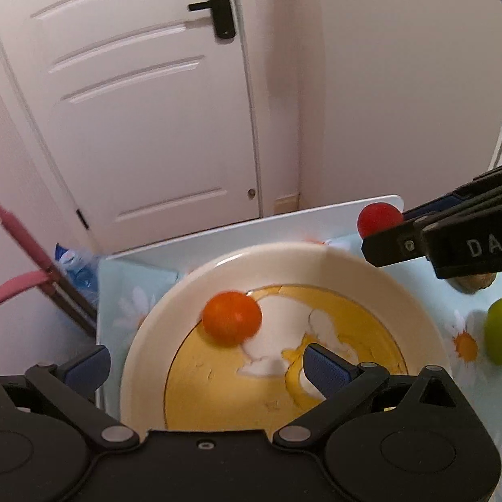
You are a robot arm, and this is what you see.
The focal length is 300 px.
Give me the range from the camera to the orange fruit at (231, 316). 7.3 inches
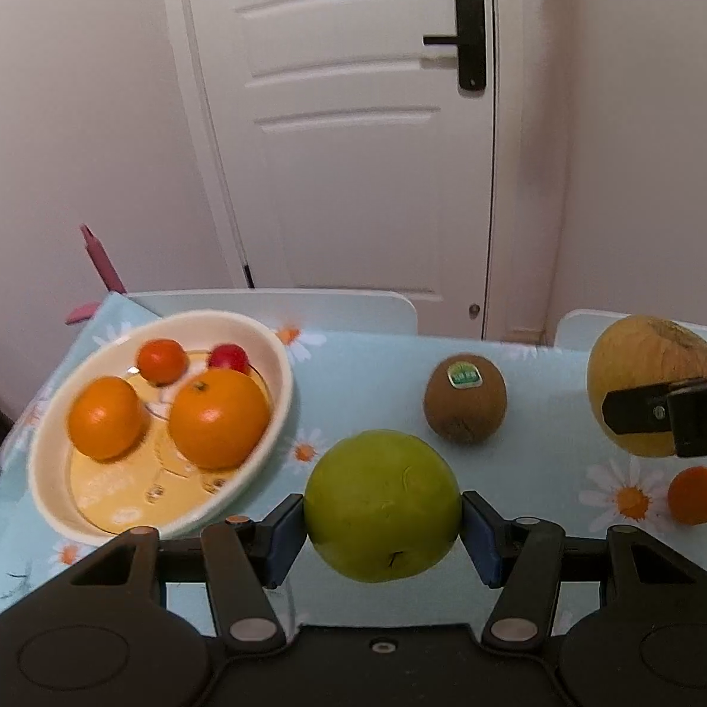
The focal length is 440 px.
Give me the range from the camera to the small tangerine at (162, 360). 11.7 inches
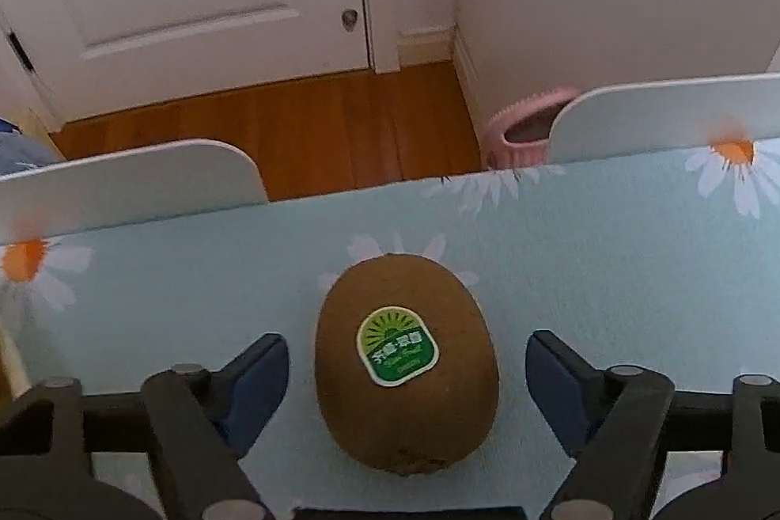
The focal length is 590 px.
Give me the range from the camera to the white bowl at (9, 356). 5.7 inches
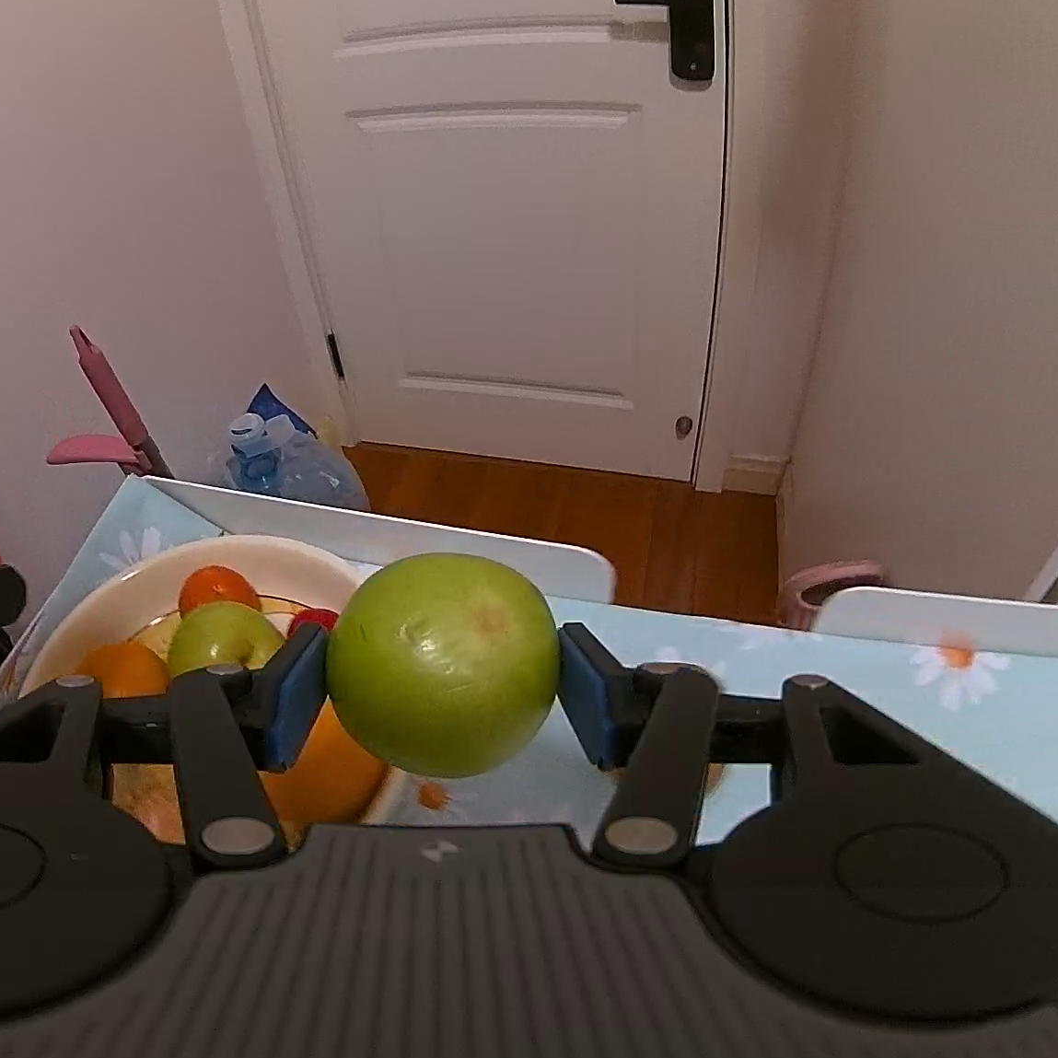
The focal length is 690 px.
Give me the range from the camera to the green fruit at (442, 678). 4.5 inches
